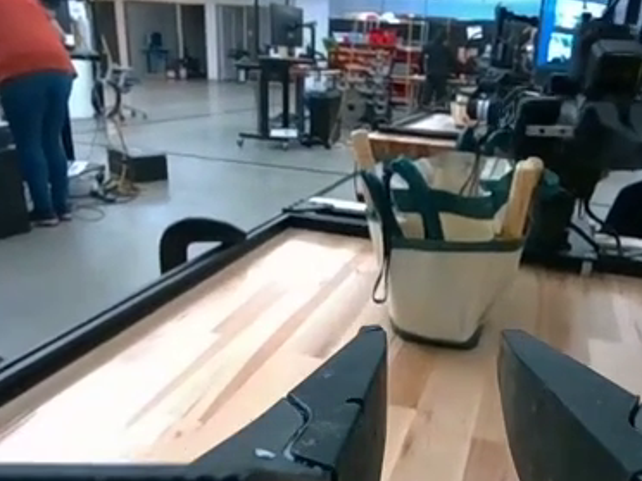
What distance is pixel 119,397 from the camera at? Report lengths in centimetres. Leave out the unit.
43.0
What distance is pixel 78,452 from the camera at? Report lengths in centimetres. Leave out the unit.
37.0
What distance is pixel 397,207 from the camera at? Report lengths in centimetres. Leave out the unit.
43.8
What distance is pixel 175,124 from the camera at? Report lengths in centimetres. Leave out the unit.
560.4
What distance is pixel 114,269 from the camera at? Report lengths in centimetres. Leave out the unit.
293.7
